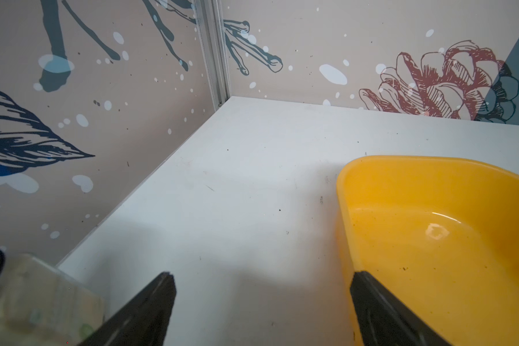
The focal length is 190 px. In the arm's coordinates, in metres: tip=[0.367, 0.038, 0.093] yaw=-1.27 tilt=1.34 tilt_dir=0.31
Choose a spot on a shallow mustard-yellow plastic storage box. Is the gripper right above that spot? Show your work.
Shallow mustard-yellow plastic storage box: pixel (441, 227)
Where the gripper would land: (268, 328)
Offset right in the image ≈ 0.180 m
Offset up in the image ≈ 0.076 m
Image right, in the arm's axes = (cos(yaw), sin(yaw)) = (cos(-1.27), sin(-1.27)) = (0.296, -0.955)
Image up, in the arm's axes = (-sin(yaw), cos(yaw)) = (0.955, 0.296)
Move = offset right × image right + offset up × image up = 0.180 × (0.296, -0.955) + 0.076 × (0.955, 0.296) = (0.126, -0.149) m
New position = tip + move = (0.367, 0.038) + (0.126, -0.149) = (0.493, -0.111) m
Length of the move = √(0.126² + (-0.149)²) = 0.195 m
Lined up (within 0.02 m)? 0.195 ≥ 0.02, so no
